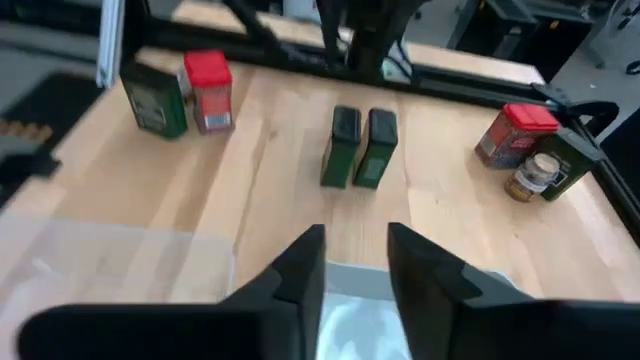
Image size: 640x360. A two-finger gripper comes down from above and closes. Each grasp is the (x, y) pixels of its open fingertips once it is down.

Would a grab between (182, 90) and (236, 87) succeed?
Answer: Yes

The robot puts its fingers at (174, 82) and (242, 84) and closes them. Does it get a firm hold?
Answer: Yes

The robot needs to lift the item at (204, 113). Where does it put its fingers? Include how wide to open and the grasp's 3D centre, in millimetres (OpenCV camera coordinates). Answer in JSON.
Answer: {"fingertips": [[173, 81], [245, 94]], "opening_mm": 89, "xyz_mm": [-138, -115, 397]}

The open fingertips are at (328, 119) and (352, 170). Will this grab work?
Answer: Yes

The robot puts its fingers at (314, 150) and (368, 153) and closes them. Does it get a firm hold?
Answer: No

